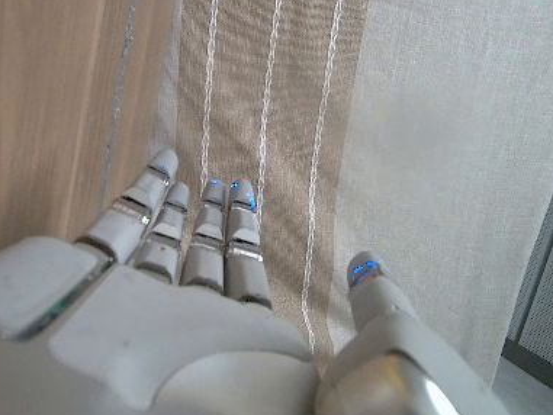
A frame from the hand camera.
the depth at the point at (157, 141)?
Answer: Around 54.5 cm
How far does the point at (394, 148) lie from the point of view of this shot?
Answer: Around 65.2 cm
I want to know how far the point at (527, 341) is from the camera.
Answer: Around 138.9 cm
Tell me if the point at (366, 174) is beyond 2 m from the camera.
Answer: No
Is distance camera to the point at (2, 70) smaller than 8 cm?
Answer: No
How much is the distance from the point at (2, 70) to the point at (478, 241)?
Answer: Around 81.3 cm
